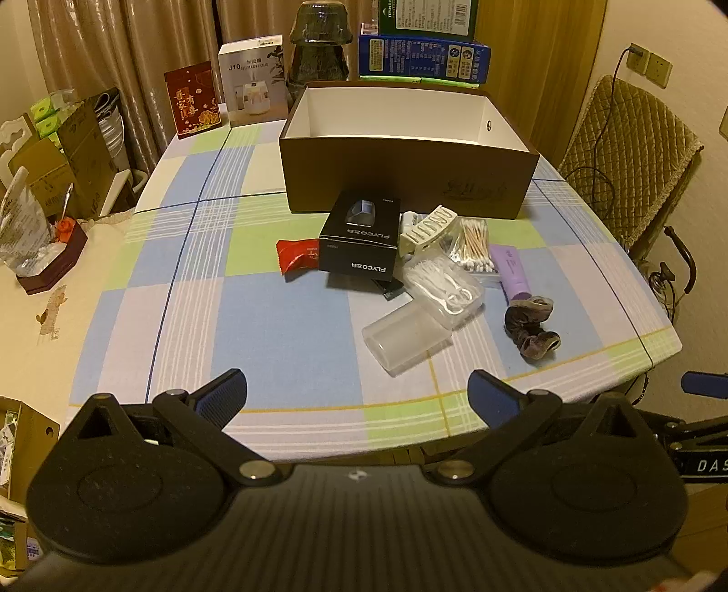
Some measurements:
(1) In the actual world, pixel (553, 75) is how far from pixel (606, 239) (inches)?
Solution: About 28.6in
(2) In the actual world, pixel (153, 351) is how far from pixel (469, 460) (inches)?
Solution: About 14.2in
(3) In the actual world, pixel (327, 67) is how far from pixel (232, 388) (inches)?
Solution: About 26.8in
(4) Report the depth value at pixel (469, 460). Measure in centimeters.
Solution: About 6.3cm
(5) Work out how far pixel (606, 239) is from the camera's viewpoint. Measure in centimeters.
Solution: About 44.7cm
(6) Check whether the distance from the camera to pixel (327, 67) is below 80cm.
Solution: Yes
